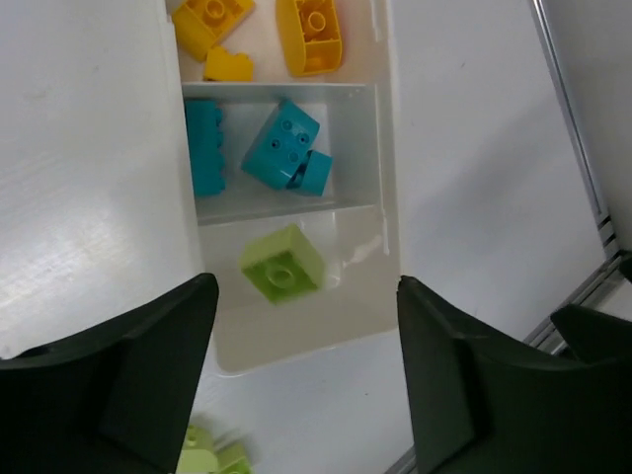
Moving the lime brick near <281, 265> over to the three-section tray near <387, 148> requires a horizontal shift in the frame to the right.
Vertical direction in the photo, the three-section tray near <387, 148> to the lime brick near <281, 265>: down.
